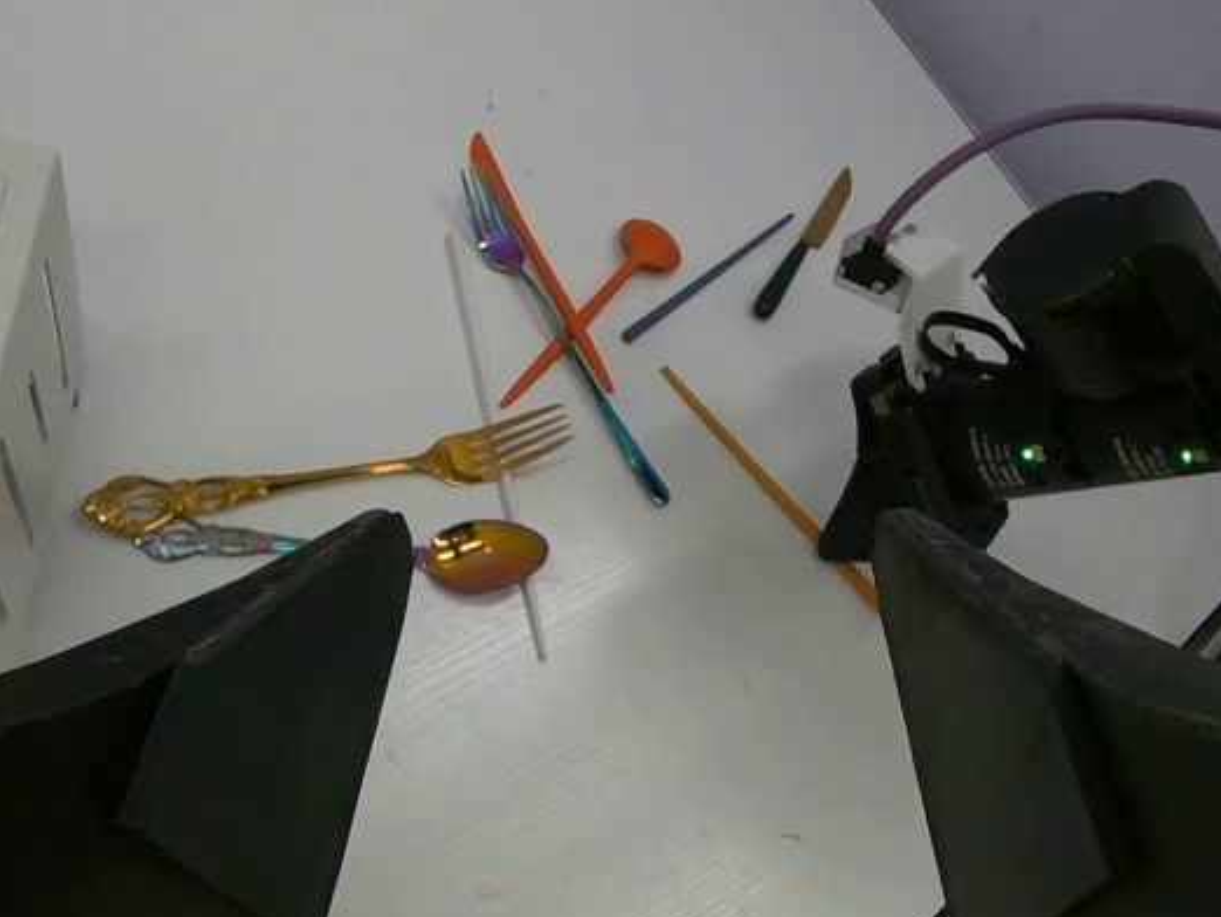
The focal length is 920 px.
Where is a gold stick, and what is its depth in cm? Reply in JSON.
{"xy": [787, 501], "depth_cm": 51.0}
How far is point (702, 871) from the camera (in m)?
0.393
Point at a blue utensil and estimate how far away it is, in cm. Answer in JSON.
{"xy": [499, 244], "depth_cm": 49.9}
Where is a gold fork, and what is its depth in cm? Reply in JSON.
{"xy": [132, 506], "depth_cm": 35.7}
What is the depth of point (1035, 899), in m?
0.086
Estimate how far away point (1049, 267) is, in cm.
31.5
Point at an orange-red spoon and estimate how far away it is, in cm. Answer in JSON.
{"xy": [651, 249], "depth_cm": 54.6}
